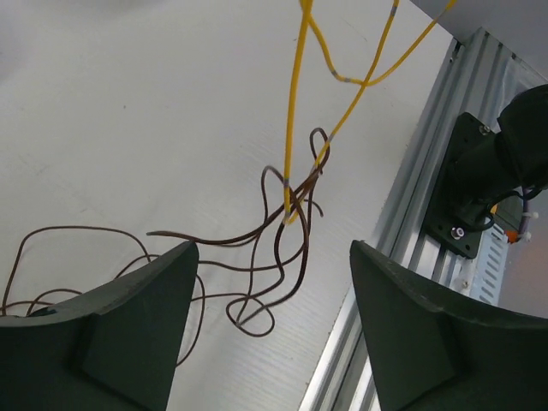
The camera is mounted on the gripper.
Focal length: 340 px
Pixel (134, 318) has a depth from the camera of 0.09 m.
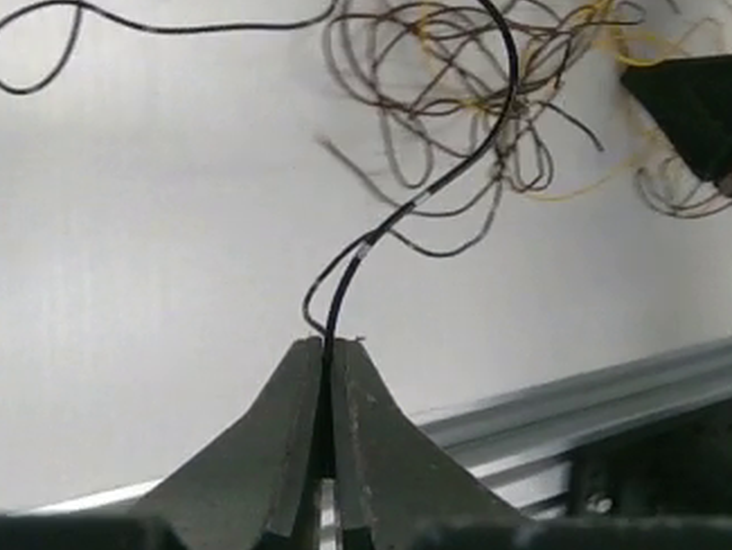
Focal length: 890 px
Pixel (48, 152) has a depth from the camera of 0.32 m.
